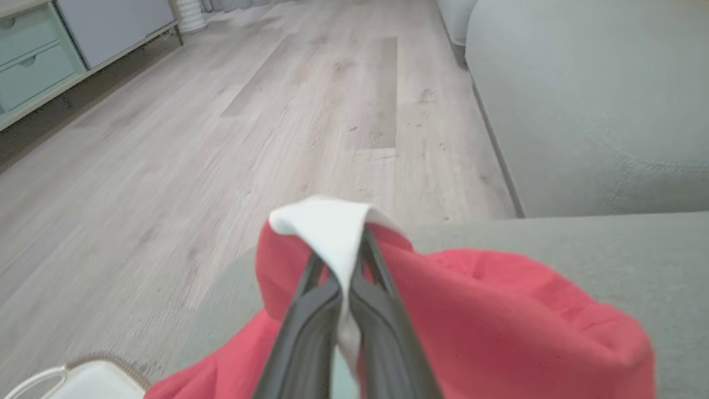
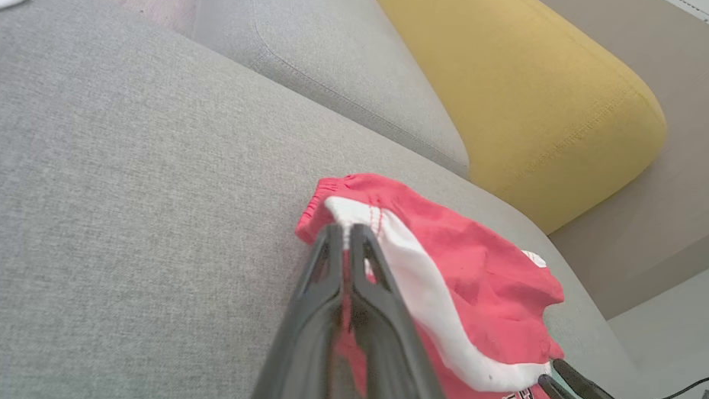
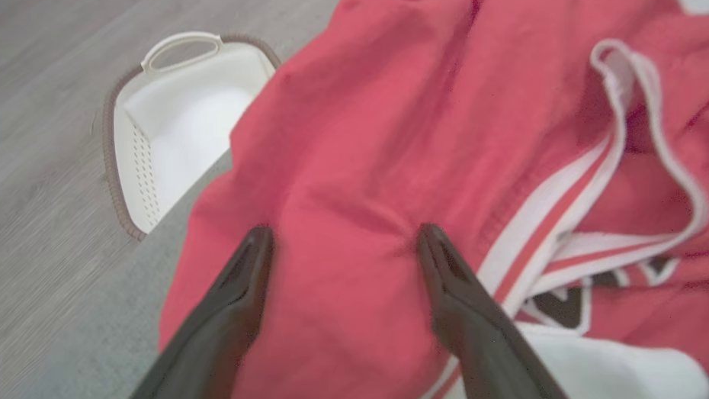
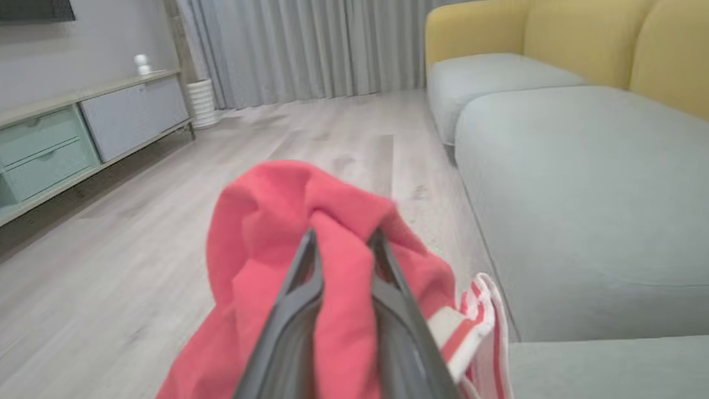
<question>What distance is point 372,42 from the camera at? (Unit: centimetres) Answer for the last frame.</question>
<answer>337.6</answer>
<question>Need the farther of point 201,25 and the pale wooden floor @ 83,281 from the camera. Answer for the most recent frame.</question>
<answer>point 201,25</answer>
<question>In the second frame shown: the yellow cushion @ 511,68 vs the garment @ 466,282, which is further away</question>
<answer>yellow cushion</answer>
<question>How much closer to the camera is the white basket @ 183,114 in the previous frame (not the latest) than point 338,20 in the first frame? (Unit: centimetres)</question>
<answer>201.9</answer>
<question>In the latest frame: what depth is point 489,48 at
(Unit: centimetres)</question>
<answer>247.6</answer>
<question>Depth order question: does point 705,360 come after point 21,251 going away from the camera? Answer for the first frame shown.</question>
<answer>no</answer>
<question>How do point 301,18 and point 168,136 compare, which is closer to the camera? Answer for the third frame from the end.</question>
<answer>point 168,136</answer>
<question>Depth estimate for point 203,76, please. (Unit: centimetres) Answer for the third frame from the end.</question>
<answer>30.6</answer>
